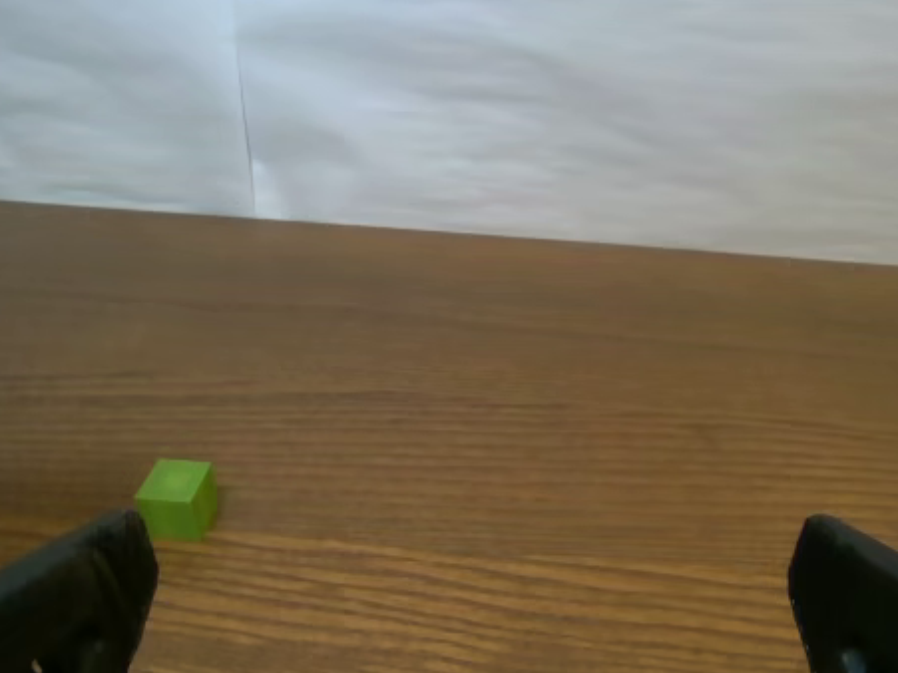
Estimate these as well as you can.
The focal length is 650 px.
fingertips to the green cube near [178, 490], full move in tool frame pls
Shift 0.140 metres to the left, 0.129 metres down and 0.161 metres forward.
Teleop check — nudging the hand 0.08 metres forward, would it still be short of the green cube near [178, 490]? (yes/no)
Yes.
